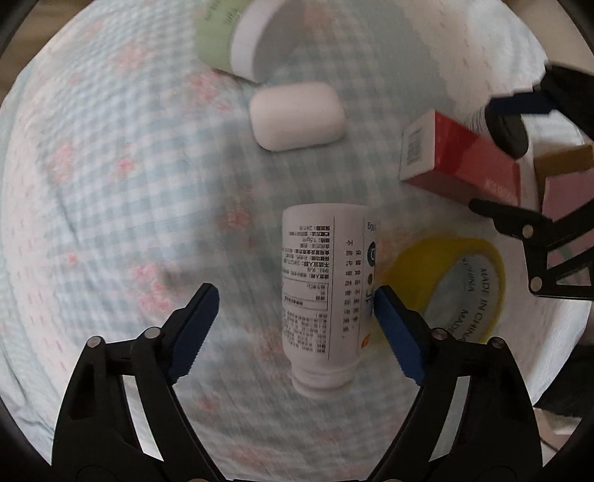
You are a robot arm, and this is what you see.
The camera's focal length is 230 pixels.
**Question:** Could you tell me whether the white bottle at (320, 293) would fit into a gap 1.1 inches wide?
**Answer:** No.

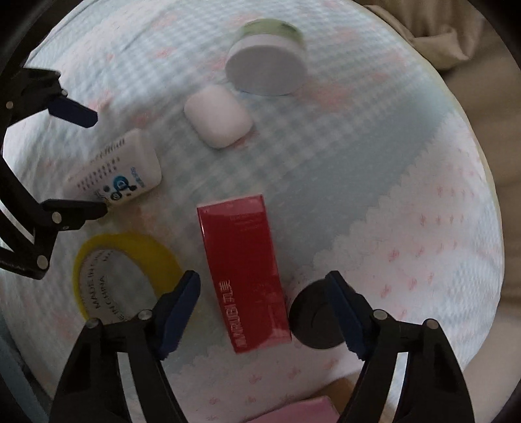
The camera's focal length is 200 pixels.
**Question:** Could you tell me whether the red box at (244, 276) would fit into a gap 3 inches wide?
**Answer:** Yes.

